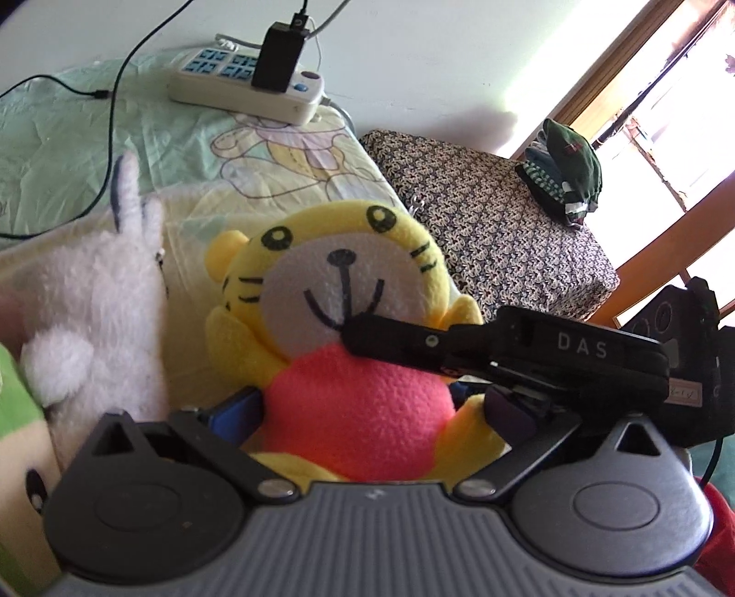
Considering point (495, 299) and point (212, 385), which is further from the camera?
point (495, 299)

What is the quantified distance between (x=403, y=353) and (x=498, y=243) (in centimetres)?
54.3

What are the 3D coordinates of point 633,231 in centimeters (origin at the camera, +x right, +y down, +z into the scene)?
(131.5, -38.2, 137.4)

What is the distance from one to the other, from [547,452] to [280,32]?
0.336m

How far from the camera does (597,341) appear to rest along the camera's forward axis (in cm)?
10.1

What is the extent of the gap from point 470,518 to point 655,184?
2155 mm

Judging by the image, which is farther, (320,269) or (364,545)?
(320,269)

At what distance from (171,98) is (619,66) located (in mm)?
1202

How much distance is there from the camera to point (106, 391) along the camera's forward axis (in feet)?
0.286

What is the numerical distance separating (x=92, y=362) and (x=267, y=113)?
0.294 meters

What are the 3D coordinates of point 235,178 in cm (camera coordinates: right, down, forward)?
(-11.2, -9.9, 23.8)

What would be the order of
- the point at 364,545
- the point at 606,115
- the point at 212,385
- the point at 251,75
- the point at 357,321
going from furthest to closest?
the point at 606,115, the point at 251,75, the point at 212,385, the point at 357,321, the point at 364,545

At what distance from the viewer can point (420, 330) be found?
128mm

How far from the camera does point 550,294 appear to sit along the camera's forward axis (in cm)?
61.0

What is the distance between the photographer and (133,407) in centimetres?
9.5

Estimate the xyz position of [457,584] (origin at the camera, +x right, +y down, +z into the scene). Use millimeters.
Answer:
(12, 41, 36)

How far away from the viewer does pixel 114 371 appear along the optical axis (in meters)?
0.093

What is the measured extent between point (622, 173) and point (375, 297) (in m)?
1.976

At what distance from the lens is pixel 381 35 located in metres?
0.452

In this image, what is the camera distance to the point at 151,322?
0.383 feet

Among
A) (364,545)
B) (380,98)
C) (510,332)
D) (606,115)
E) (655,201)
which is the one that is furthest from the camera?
(655,201)

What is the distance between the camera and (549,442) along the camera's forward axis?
2.99 inches

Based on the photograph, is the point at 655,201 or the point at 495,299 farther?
the point at 655,201
